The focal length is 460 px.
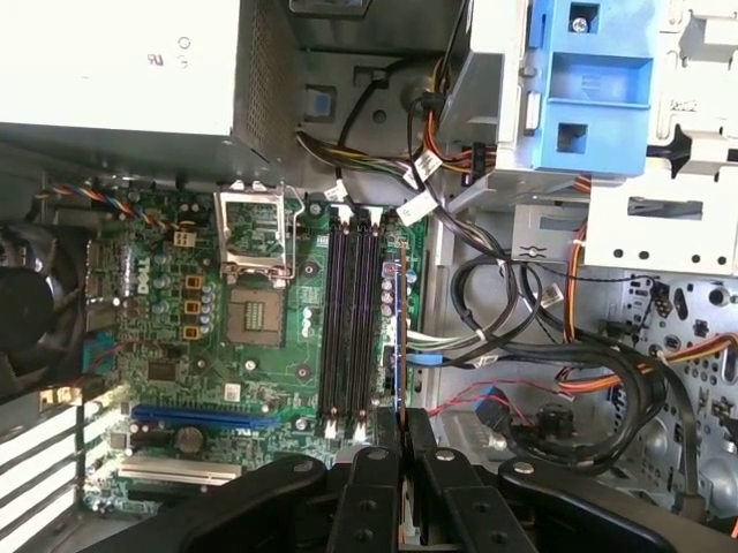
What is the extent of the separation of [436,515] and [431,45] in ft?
0.962

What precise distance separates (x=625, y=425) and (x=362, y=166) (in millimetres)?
224

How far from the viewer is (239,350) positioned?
13.08 inches

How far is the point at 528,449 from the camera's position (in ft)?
0.868

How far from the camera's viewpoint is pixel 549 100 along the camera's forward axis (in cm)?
16.5

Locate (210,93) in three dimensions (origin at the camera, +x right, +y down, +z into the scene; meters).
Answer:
(-0.064, -0.075, 0.181)

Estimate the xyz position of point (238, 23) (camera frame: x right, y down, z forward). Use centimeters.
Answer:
(-5.2, -10.2, 17.9)

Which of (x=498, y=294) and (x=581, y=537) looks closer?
(x=581, y=537)

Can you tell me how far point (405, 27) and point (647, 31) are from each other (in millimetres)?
157

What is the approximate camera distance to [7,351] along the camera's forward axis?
229 millimetres

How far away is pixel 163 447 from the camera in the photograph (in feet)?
1.102

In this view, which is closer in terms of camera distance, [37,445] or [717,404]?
[717,404]

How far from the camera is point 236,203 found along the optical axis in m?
0.323

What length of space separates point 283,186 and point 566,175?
0.595ft

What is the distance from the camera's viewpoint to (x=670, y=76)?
0.174 meters

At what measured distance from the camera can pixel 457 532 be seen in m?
0.079

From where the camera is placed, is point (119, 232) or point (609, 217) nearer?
point (609, 217)
